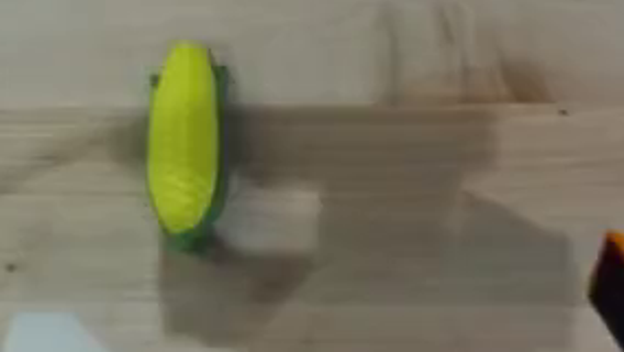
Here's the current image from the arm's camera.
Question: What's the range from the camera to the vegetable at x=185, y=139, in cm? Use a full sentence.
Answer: The vegetable at x=185, y=139 lies at roughly 35.0 centimeters from the camera.

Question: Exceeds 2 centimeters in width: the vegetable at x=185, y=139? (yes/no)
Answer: Yes.

